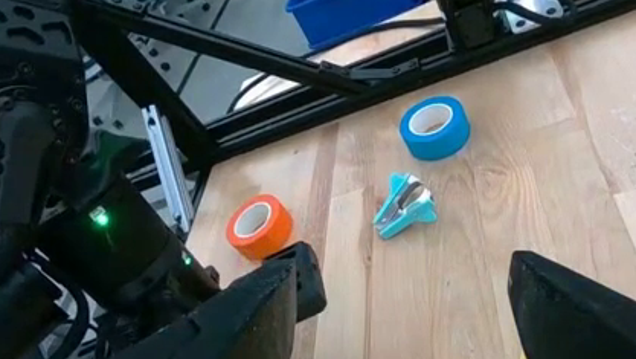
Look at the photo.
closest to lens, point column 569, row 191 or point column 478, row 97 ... Point column 569, row 191.
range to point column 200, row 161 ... 0.641 m.
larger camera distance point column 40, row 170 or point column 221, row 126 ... Point column 221, row 126.
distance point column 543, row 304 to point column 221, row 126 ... 0.589 m.
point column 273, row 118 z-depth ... 0.623 m.
